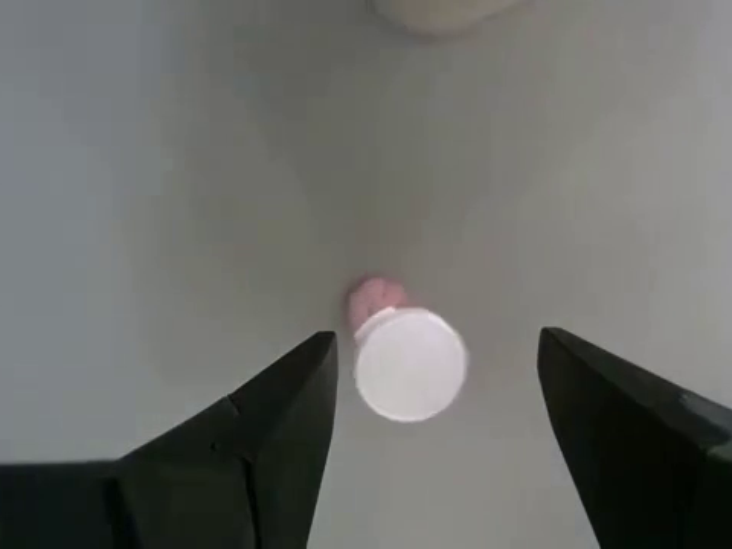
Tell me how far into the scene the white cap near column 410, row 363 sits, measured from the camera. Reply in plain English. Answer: It's roughly 11.7 centimeters from the lens.
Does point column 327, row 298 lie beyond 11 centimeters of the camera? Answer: yes
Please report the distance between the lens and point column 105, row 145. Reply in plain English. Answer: Somewhere near 16.3 centimeters.
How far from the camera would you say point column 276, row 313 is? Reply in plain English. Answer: It's roughly 17.3 centimeters from the lens.
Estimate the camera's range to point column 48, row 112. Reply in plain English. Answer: Around 16.0 centimeters.
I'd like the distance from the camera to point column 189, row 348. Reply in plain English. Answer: It's 17.4 centimeters away.
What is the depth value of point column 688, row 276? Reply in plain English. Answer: Maybe 18.1 centimeters.
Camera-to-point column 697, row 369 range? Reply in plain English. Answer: Around 18.6 centimeters.
